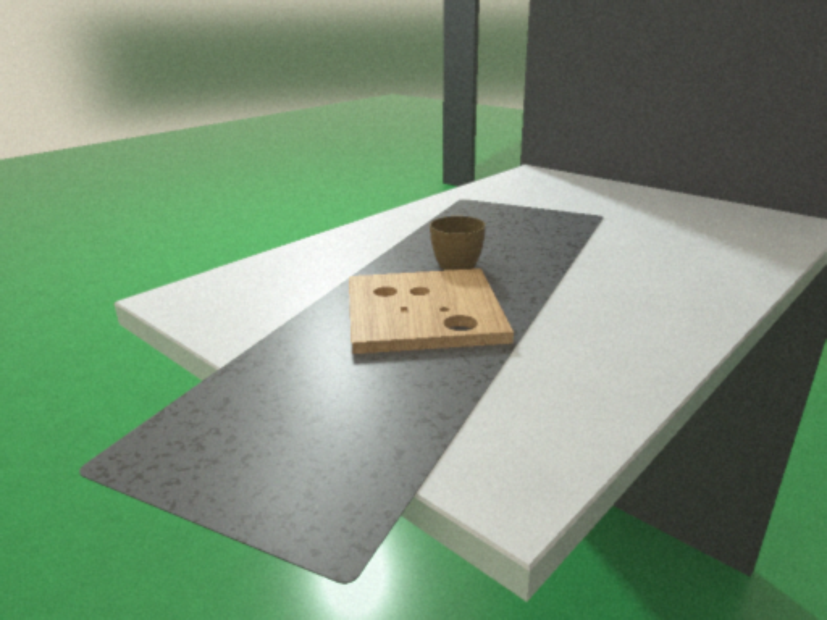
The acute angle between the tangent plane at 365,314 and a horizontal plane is 0 deg.
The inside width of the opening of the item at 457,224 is 6 cm.
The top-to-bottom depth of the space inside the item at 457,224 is 5 cm.
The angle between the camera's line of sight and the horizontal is 27 deg.
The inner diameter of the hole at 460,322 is 3 cm.
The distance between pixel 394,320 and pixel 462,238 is 15 cm.
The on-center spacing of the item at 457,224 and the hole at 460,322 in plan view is 17 cm.
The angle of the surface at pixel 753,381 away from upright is 0 deg.
